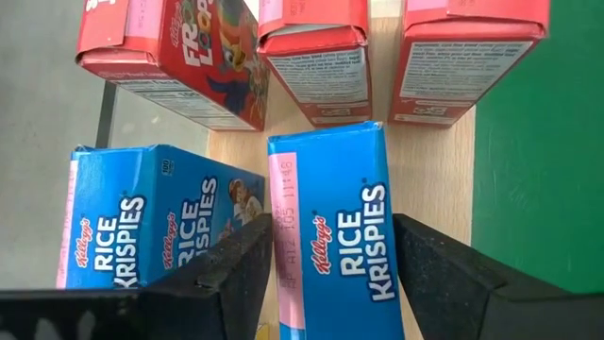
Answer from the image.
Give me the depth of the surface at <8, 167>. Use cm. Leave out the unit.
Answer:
156.6
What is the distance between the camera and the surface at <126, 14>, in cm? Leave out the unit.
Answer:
12.0
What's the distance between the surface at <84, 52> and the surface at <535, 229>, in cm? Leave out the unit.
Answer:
39.7
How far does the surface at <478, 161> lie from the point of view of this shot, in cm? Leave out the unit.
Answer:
33.3
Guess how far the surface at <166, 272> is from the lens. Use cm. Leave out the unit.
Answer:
12.1
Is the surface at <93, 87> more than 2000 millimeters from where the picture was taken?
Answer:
Nope.
